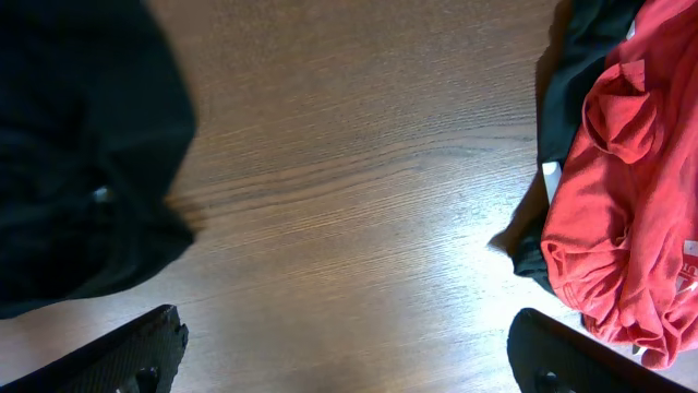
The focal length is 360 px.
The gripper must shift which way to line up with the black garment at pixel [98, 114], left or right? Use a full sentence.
To reach the black garment at pixel [98, 114], the hand has to go left.

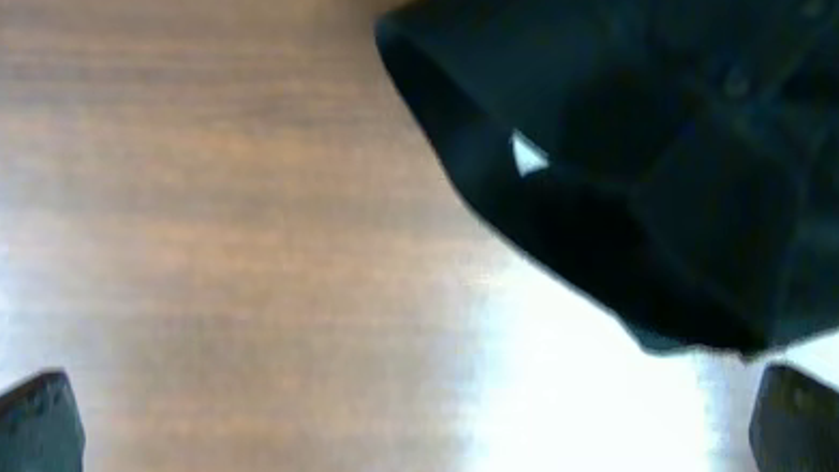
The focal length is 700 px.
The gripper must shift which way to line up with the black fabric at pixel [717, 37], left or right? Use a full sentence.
To reach the black fabric at pixel [717, 37], the hand has to go right.

